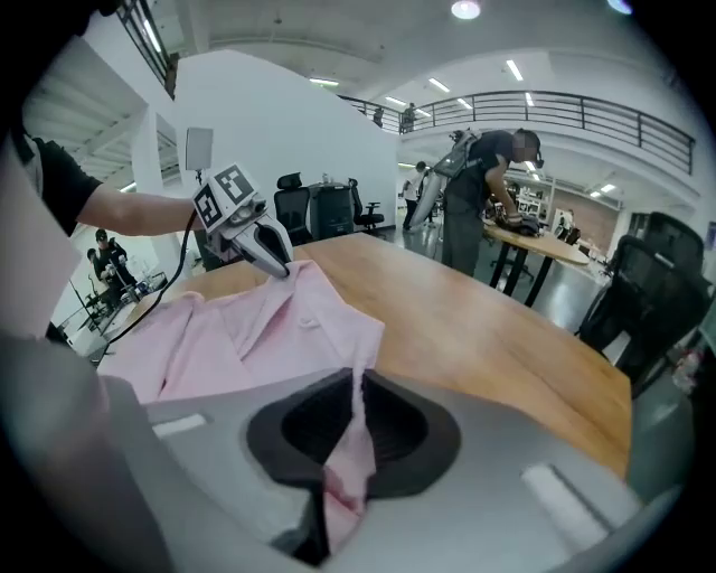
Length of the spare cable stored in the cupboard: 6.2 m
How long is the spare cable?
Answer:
The spare cable is 6.2 m long.
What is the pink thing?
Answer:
A piece of fabric, perhaps a garment.
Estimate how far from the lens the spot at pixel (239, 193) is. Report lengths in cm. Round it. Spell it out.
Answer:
Twenty centimetres.
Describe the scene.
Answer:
A gripper holds part of a pink cloth over a wooden table, while a second gripper with black-and-white markers pinches it further back. Around the table is a bright, open workspace with black office chairs and several people. One person in dark clothes is leaning over another table, and a railed upper level runs above.
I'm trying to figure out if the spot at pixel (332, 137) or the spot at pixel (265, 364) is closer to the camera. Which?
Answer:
The spot at pixel (265, 364).
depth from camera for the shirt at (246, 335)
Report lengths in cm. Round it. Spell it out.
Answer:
Twenty-four centimetres.
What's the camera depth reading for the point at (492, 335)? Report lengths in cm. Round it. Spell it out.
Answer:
Twenty-three centimetres.
